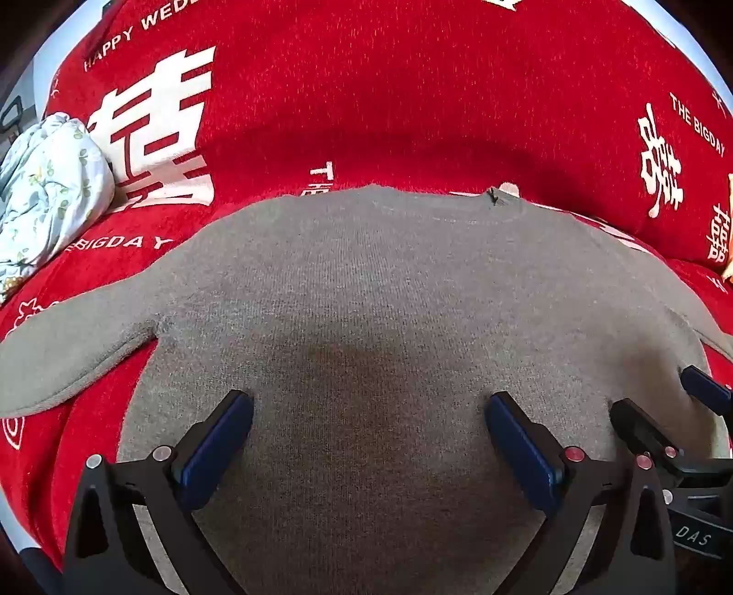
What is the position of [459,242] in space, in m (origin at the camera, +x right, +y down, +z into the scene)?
(0.069, -0.053, 0.202)

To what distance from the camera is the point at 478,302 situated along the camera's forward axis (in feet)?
0.505

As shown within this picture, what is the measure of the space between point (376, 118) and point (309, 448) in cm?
33.1

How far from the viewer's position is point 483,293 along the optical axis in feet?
0.522

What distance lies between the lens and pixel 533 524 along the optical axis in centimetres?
7.1

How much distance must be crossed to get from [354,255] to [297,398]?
106mm

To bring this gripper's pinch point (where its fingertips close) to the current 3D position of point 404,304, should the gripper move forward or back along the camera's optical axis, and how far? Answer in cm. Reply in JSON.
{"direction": "forward", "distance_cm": 2.1}

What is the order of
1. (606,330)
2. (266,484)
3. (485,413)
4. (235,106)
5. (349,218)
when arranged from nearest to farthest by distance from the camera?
(266,484) → (485,413) → (606,330) → (349,218) → (235,106)

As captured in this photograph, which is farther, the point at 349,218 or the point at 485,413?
the point at 349,218

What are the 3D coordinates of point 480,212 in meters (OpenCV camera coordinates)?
(0.110, -0.099, 0.253)

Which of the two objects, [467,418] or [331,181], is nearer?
[467,418]

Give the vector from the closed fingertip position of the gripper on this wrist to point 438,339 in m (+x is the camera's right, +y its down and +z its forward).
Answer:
(0.034, -0.022, 0.003)

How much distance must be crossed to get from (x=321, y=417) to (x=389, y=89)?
1.088 ft

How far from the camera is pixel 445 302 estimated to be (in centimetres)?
15.3

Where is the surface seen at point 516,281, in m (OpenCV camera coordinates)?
(0.098, -0.021, 0.169)

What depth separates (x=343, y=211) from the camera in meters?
0.235

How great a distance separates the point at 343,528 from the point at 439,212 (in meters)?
0.249

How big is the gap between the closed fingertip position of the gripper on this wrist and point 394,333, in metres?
0.028

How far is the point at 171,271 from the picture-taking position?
18.2cm

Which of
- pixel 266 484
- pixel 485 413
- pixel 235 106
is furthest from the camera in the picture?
pixel 235 106

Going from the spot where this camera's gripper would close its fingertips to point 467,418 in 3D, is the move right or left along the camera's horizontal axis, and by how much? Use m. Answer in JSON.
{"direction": "right", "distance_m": 0.040}

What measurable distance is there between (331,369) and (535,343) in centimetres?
10.6

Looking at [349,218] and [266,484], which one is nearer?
[266,484]

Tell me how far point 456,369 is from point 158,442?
13.9cm

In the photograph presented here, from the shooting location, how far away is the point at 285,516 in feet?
0.253

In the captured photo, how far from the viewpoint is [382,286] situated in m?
0.161

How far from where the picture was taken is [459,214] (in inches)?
9.67
